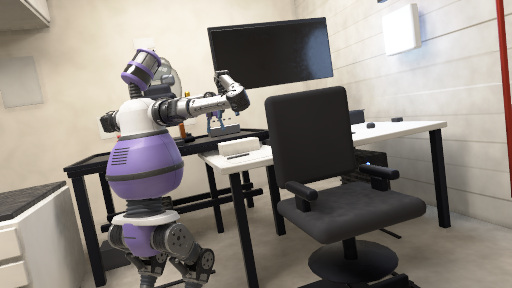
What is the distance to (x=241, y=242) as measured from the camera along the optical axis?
1.950 metres

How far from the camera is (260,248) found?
2570 millimetres

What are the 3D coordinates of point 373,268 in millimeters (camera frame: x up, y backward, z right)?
(-585, -1532, 552)

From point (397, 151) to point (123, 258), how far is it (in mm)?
2641

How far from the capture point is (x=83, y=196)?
2.296 meters

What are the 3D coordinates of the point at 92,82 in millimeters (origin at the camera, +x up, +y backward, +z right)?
(744, -3942, -1978)

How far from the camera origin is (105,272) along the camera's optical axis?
8.517 ft

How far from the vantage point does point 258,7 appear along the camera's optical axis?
4.479m

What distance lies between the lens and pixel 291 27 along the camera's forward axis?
2.914 meters

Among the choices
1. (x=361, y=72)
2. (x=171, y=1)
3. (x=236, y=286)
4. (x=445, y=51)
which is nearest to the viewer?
(x=236, y=286)

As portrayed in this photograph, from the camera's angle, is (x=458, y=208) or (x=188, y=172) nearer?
(x=458, y=208)

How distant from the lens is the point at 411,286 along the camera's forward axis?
1752mm

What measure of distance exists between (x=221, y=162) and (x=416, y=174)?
6.272 ft

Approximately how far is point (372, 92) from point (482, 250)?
70.79 inches

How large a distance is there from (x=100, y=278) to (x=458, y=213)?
2.790 metres

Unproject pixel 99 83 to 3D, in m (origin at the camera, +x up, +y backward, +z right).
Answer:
(0.736, -3.965, -1.904)

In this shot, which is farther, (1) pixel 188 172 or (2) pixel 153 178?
(1) pixel 188 172

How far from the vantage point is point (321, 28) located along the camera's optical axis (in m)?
2.998

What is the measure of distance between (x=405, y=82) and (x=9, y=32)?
13.908 feet

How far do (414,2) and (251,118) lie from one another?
2459 mm

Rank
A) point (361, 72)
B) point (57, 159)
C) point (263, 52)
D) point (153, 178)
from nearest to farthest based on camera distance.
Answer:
point (153, 178)
point (263, 52)
point (361, 72)
point (57, 159)

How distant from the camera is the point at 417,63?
8.937 feet

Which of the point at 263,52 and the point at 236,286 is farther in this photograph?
the point at 263,52
